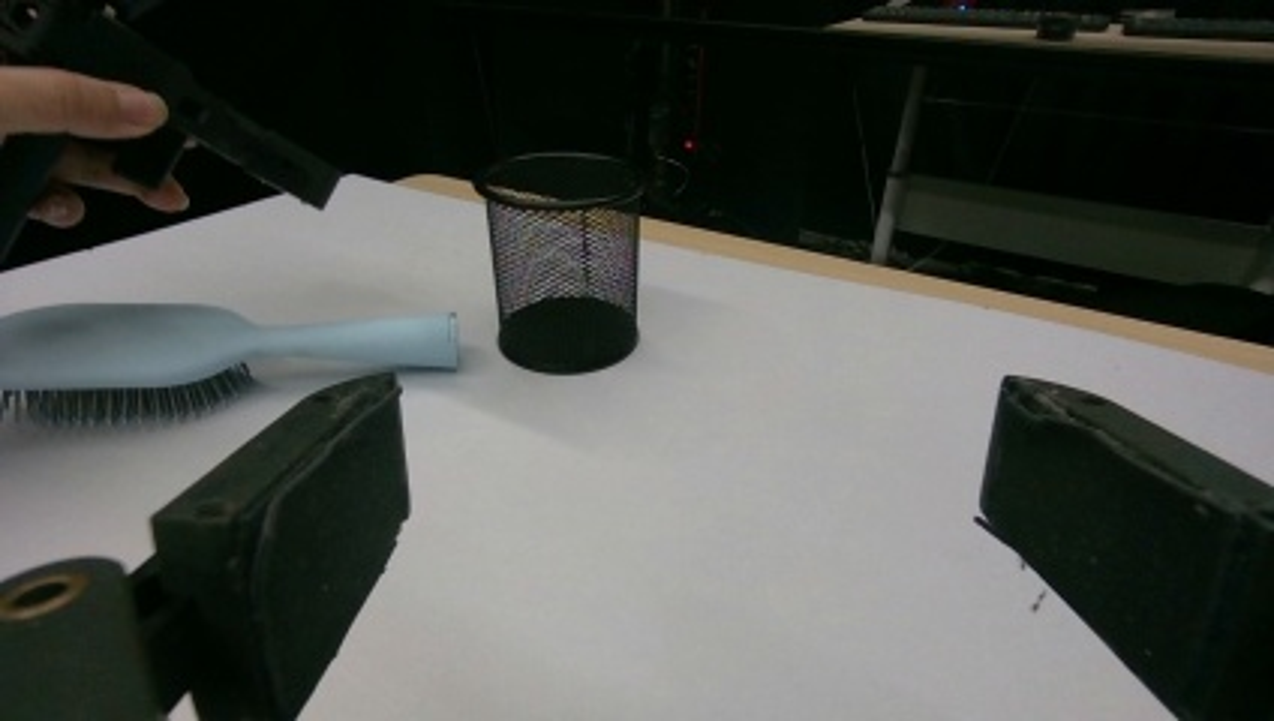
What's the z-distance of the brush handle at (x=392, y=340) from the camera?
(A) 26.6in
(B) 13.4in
B

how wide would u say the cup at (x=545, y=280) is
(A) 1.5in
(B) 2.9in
B

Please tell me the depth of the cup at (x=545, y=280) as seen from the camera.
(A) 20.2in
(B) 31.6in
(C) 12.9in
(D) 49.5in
C

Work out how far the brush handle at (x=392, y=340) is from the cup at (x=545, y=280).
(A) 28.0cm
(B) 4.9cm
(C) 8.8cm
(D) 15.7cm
C

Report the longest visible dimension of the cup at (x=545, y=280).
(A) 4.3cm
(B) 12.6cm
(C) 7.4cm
B

